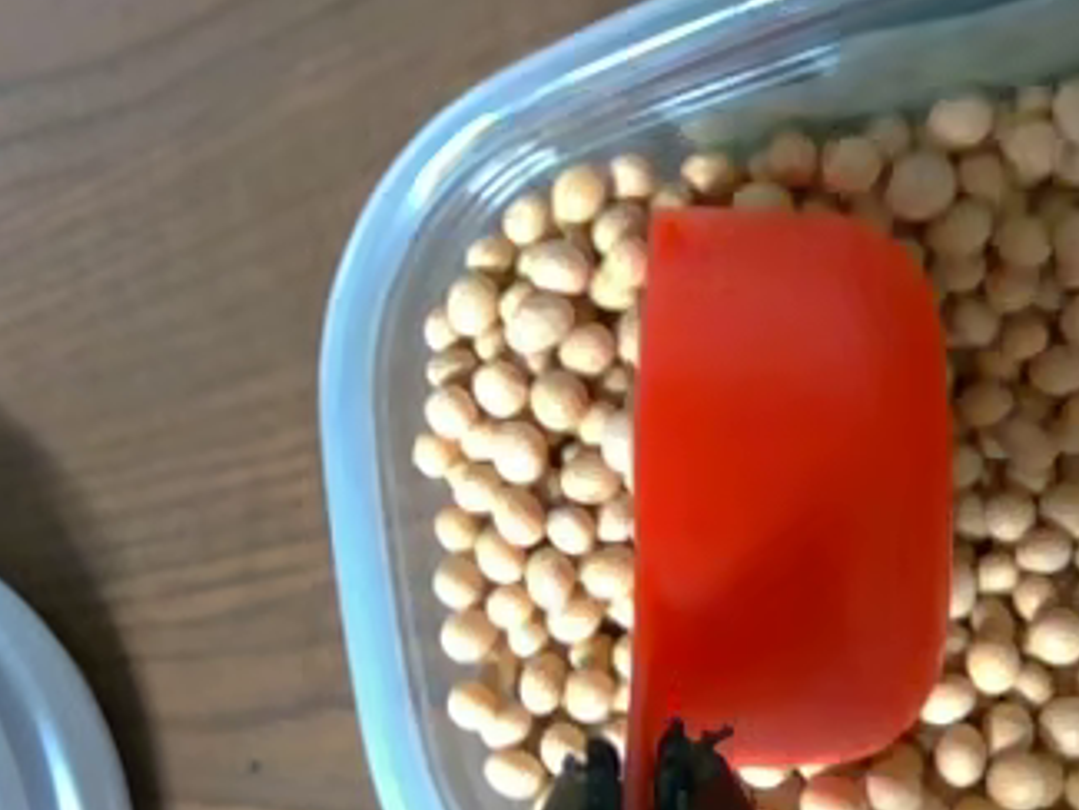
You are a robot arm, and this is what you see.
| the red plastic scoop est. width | 34 mm |
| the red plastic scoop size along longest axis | 58 mm |
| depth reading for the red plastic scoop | 108 mm |
